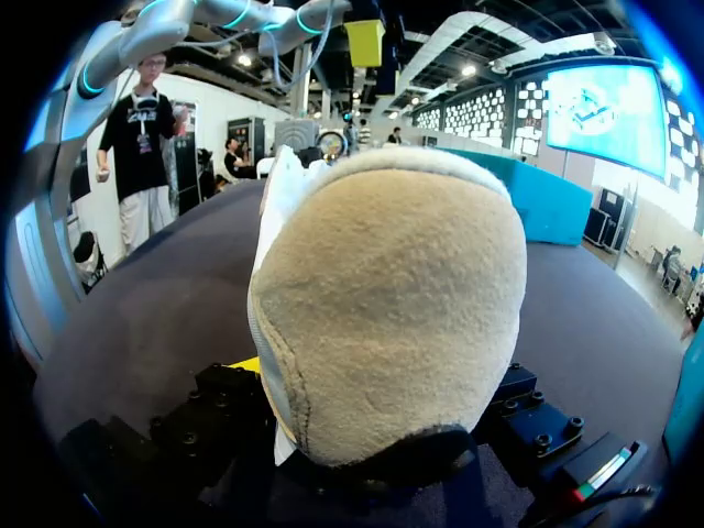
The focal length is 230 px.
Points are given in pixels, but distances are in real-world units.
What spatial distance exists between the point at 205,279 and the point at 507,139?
6.597 meters

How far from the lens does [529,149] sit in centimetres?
406.3

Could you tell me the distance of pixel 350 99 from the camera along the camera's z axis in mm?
4881

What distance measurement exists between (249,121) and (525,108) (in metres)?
6.402

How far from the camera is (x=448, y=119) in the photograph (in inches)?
214.30

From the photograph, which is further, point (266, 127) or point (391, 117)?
point (391, 117)

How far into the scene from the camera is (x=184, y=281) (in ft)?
0.634

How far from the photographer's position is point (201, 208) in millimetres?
434

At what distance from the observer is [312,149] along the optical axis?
2.324m

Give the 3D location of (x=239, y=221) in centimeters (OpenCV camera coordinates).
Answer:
(-22.1, -8.5, 35.1)

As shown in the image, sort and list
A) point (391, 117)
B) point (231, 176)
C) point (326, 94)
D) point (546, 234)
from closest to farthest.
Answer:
point (546, 234)
point (231, 176)
point (326, 94)
point (391, 117)

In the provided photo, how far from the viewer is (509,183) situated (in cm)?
30.8

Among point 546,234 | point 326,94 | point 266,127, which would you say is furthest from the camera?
point 326,94

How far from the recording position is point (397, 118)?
5128 mm

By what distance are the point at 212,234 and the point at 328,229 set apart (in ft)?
1.150

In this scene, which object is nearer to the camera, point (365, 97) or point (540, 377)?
point (540, 377)

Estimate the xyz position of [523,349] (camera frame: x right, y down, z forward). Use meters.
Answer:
(0.123, 0.062, 0.146)

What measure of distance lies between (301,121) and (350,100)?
3.488 metres

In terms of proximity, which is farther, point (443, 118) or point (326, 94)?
point (443, 118)

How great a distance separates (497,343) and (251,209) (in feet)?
1.548

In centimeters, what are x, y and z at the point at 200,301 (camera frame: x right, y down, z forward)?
(-15.1, 2.8, 17.0)

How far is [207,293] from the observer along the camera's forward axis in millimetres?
182

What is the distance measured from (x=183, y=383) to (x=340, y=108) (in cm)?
643.3
